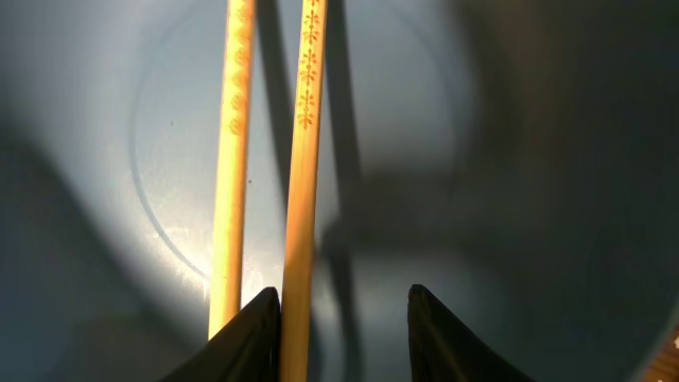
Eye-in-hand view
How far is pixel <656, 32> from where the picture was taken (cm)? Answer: 10.9 centimetres
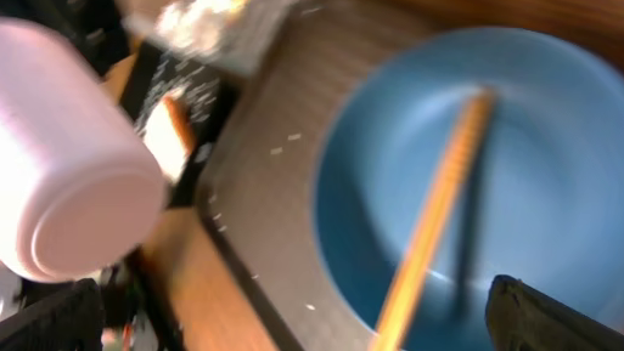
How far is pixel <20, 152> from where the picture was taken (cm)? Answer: 11.4 centimetres
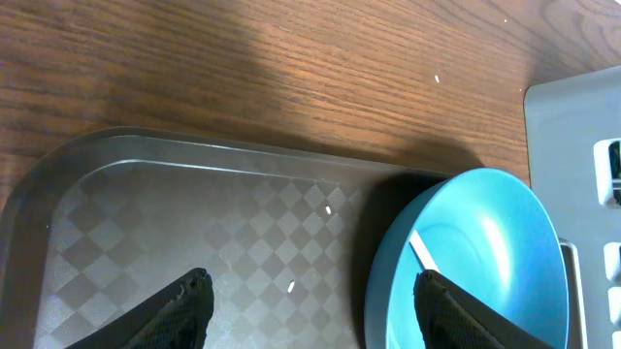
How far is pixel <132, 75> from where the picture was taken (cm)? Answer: 16.8 centimetres
